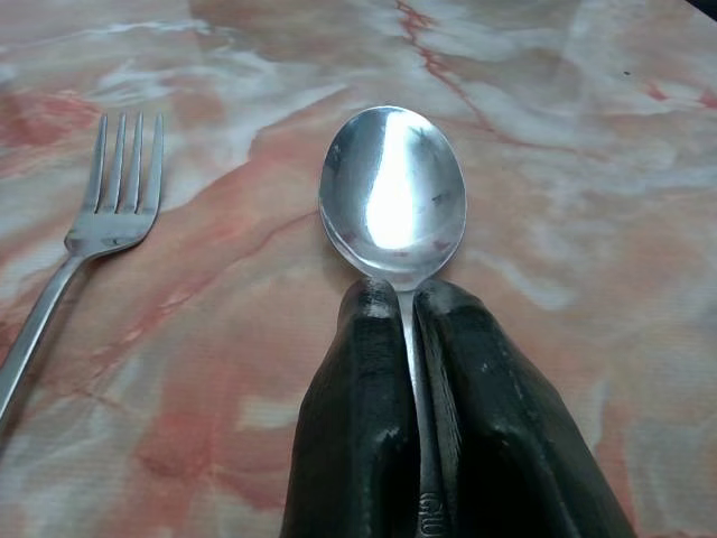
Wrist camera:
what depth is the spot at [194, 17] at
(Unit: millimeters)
about 277 mm

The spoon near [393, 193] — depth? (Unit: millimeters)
about 136 mm

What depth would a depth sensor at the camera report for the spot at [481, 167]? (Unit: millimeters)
about 168 mm

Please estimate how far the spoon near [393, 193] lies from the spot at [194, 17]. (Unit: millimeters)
about 222 mm

